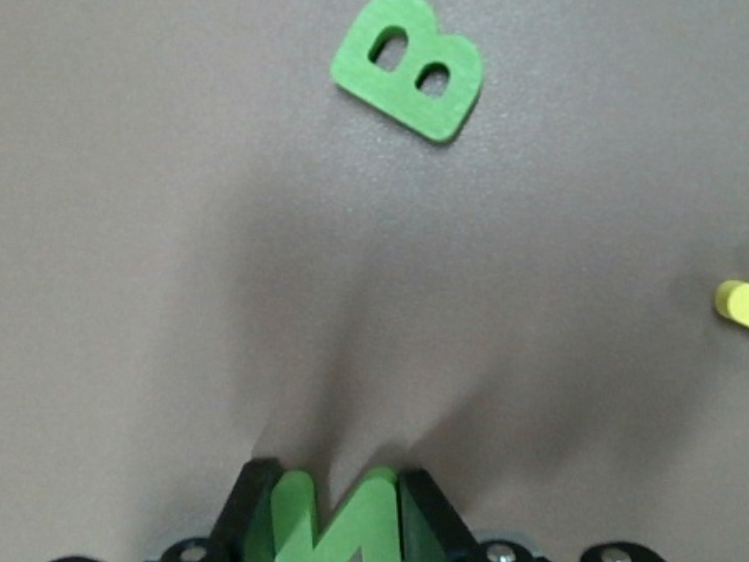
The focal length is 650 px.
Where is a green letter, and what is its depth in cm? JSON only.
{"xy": [365, 525], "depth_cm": 14.5}
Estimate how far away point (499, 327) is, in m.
0.15
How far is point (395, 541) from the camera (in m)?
0.14
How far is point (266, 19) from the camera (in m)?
0.15
